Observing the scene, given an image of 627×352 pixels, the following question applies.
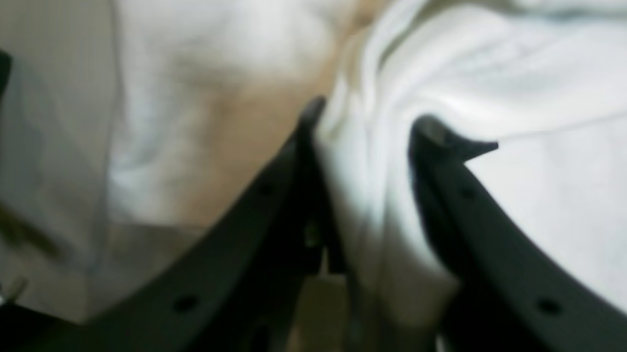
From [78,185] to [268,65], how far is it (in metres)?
0.125

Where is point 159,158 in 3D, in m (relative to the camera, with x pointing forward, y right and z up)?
(0.178, -0.062, 0.007)

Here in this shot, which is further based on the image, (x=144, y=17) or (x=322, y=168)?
(x=144, y=17)

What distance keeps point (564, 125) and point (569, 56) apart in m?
0.023

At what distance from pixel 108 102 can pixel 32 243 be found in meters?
0.094

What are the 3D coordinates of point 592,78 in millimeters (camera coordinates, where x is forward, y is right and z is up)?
(124, 92, 32)

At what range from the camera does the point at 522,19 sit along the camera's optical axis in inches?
4.90

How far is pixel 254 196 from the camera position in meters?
0.086

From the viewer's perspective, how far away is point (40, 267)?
24.0 centimetres

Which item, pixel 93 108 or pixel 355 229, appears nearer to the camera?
pixel 355 229

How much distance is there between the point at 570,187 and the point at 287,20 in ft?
0.389

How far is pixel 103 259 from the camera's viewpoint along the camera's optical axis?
0.722 ft

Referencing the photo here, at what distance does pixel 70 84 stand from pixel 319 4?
13.2cm

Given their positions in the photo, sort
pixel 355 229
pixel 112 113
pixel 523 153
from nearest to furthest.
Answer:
pixel 355 229, pixel 523 153, pixel 112 113

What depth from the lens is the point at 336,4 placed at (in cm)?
14.7

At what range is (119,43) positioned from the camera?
0.174 m

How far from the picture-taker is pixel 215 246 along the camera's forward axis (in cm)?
7.3

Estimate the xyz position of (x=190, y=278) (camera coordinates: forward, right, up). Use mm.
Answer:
(67, -19, -16)

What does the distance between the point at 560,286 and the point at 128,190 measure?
0.571 feet

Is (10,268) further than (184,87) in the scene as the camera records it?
Yes

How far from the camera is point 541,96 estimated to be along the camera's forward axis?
0.127m

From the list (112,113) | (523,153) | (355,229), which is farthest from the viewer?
(112,113)

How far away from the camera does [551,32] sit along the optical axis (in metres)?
0.124
